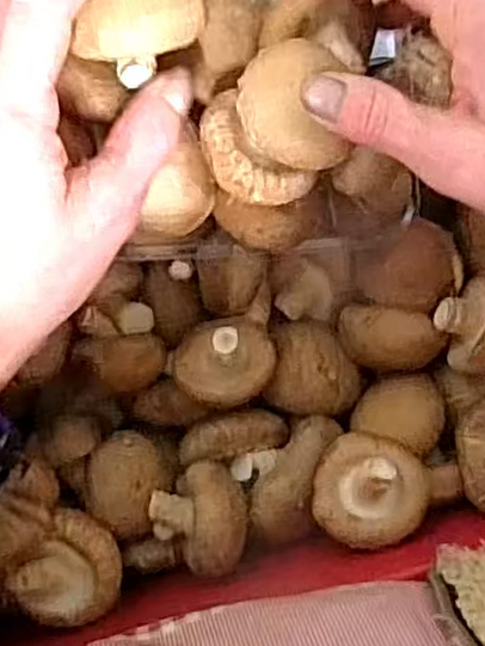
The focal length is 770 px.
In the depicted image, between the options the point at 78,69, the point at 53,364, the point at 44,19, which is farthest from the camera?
the point at 53,364

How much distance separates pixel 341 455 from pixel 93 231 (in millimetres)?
140

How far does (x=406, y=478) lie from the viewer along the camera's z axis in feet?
1.069

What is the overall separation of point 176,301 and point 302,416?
8.2cm

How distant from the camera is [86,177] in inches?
10.96

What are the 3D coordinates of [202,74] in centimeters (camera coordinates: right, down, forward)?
(-1.6, -10.1, 32.4)

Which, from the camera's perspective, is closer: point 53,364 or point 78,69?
point 78,69

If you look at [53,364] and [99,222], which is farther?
[53,364]

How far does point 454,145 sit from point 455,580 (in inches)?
5.66

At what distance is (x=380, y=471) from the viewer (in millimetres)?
314

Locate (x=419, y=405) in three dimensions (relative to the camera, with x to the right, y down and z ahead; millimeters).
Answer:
(81, 38, 345)

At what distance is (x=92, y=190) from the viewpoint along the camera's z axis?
10.95 inches

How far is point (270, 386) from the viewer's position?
0.361 meters

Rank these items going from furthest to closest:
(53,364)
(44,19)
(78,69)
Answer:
(53,364), (78,69), (44,19)

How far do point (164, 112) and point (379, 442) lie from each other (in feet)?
0.529

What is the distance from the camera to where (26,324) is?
277mm

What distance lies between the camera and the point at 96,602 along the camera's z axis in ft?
1.087

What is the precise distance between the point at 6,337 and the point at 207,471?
0.352 feet

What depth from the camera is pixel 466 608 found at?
0.748 ft

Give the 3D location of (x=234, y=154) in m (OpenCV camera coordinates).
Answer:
(-0.003, -0.063, 0.297)

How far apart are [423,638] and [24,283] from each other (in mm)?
179

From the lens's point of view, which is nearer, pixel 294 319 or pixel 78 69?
pixel 78 69

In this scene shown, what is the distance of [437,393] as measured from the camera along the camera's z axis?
0.352 metres
